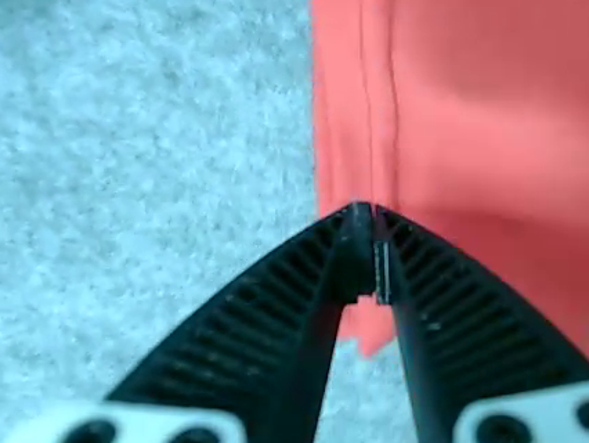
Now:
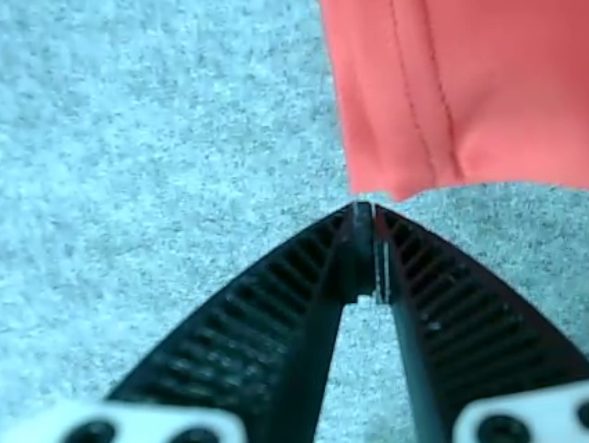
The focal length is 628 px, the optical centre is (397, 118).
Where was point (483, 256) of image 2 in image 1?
hidden
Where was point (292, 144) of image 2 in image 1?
hidden
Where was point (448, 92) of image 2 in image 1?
hidden
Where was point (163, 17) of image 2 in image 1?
[191, 194]
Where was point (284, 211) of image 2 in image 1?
hidden
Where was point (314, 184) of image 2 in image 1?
hidden
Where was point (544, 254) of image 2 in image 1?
hidden
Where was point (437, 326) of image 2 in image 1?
on the gripper
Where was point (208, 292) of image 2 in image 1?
hidden
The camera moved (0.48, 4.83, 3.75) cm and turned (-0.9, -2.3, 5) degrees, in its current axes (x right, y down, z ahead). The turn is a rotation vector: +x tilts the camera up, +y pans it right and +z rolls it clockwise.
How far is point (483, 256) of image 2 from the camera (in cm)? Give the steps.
Same point in image 1: hidden, so can't triangulate
Estimated depth ~ 18.1 cm
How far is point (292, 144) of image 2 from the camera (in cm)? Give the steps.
Same point in image 1: hidden, so can't triangulate
Estimated depth ~ 16.5 cm
